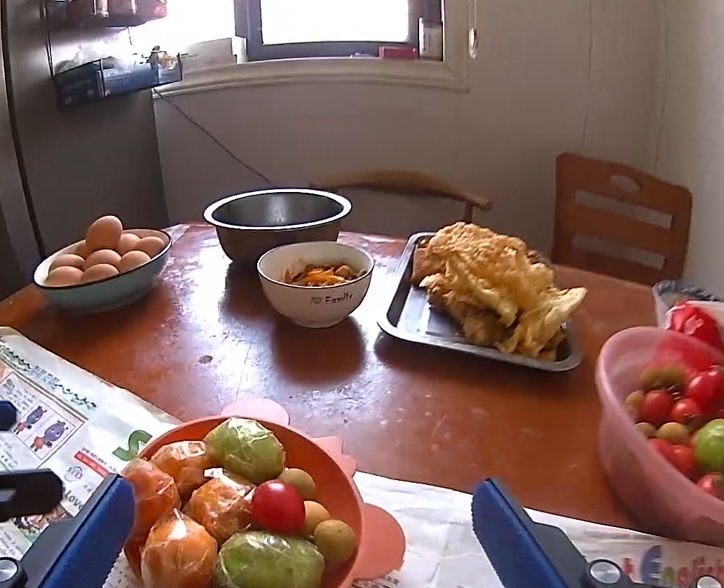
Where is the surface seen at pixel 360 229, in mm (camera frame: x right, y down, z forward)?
(-2, -193, 1278)

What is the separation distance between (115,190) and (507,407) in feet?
3.549

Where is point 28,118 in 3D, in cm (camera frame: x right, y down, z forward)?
(-66.8, -41.2, 64.9)

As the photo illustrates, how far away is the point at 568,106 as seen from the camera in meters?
1.058

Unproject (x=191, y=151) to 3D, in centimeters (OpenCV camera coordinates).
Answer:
(-50.2, -45.6, 120.0)

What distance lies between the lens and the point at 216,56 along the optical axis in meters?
1.094

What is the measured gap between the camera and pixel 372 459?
282 mm

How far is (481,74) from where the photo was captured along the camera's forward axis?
1.054 metres

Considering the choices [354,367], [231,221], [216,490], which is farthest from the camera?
[231,221]

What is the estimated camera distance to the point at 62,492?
11.6 centimetres

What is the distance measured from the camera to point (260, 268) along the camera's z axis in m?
0.416

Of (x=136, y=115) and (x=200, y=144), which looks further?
(x=200, y=144)

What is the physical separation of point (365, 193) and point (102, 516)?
1.208 meters

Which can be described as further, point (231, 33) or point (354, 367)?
point (231, 33)

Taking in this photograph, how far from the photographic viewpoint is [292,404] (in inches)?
12.85

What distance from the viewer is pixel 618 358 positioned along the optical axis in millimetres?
308

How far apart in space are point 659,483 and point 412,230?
1.093 metres

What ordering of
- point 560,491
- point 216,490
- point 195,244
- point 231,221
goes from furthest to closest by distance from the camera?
point 195,244
point 231,221
point 560,491
point 216,490

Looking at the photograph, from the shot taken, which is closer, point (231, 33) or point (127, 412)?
point (127, 412)

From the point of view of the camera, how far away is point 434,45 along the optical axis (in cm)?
106.5

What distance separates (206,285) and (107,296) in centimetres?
12.5

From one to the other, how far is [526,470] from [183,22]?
146.0 cm

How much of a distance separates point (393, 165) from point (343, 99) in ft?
0.776
